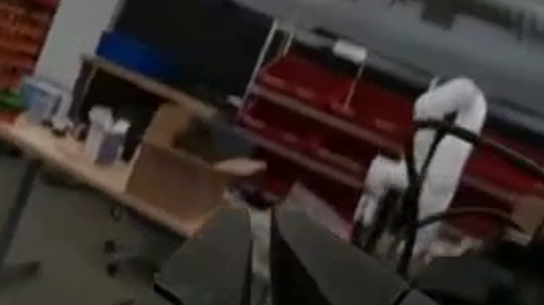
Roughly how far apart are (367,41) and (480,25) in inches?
31.59

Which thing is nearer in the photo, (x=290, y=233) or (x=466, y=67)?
(x=290, y=233)

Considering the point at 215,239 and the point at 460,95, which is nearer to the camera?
the point at 215,239

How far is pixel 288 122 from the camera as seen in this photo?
4.75m

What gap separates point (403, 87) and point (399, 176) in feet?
7.90

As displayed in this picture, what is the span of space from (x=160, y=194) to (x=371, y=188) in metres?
0.76

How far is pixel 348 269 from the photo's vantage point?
8.1 cm

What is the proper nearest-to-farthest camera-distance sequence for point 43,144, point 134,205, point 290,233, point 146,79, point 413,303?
point 413,303 → point 290,233 → point 134,205 → point 43,144 → point 146,79

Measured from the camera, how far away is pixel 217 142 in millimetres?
2754

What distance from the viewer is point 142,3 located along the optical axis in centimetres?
508.1

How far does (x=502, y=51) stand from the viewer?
479.7 cm

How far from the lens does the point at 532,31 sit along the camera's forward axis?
4754 mm

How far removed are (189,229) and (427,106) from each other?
0.96m

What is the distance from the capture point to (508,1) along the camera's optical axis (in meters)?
4.53

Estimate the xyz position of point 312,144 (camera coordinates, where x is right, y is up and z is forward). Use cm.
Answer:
(27.1, 6.1, 465.8)

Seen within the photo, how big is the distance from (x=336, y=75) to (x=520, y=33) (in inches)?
52.11

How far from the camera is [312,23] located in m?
5.04

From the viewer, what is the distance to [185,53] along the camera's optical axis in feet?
16.34

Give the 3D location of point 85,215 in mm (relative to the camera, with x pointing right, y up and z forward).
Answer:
(-1234, -413, 4251)

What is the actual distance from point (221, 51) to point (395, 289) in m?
4.94

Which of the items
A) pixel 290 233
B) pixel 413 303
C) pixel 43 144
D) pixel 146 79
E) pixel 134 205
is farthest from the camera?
pixel 146 79

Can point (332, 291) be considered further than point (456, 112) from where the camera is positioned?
No

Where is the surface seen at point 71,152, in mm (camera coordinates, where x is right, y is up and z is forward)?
(-821, 0, 2616)
